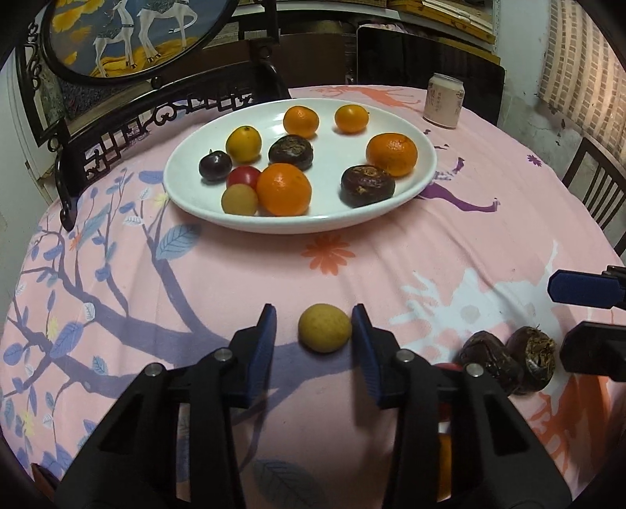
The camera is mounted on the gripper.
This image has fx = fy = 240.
How far is the spot at (220, 198) from where the picture was taken? No need to be exact.
Answer:
about 7 inches
The spot at (130, 117) closer than 4.7 inches to the lens? Answer yes or no.
Answer:
no
Distance of the spot at (424, 349) from the lens? No need to be exact.
Answer:
about 4 inches
I'd like the distance from the camera to the spot at (365, 289). No need to be exact.
Answer:
about 5 inches
Ranking the spot at (213, 338) and the spot at (293, 260) by distance from the camera, which comes out farther?
Answer:
the spot at (293, 260)
How far is the spot at (322, 300) from where the picture was taken? No need to be exact.
Answer:
about 5 inches
Measure the spot at (130, 117) to the spot at (322, 300), straight line. No need to be exact.
Answer:
about 14 inches
